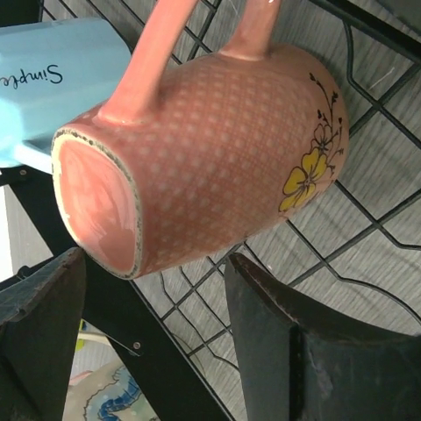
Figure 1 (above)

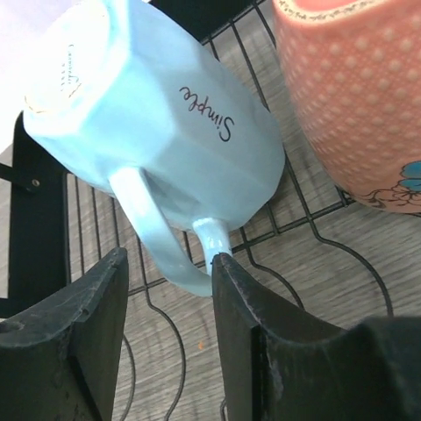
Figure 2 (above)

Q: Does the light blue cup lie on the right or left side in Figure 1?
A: Left
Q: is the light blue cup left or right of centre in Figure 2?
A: Left
